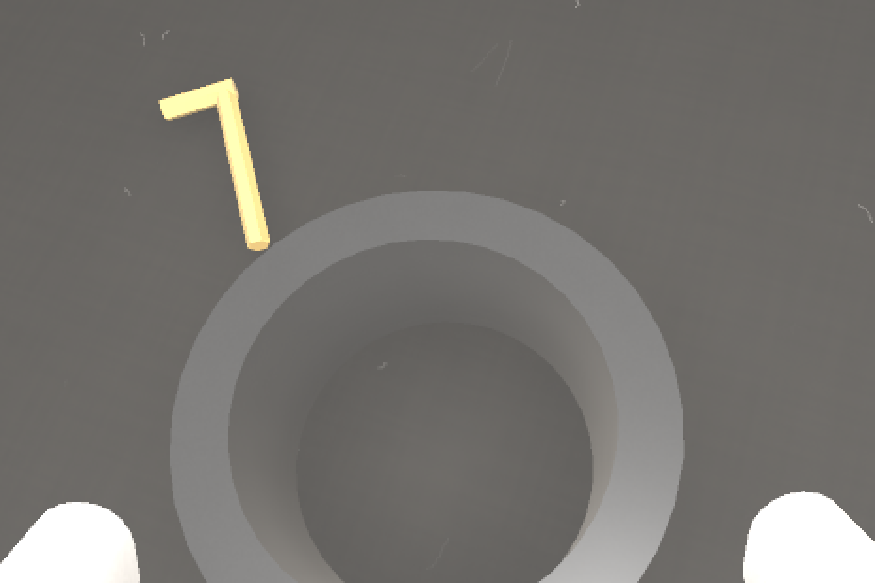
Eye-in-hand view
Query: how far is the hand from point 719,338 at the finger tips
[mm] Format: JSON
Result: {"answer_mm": 120}
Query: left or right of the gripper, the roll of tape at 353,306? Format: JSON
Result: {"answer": "left"}
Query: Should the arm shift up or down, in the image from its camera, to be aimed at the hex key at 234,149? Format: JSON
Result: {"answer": "up"}
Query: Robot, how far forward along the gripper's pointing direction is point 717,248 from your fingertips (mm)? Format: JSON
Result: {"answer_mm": 109}
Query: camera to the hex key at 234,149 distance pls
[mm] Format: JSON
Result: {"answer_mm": 220}
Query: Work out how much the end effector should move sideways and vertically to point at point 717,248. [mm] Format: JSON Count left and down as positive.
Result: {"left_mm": -79, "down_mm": -17}
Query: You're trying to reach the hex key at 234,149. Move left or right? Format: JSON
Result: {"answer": "left"}
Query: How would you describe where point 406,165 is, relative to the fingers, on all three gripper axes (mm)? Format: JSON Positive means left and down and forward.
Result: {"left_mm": 5, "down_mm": -37, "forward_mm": 139}
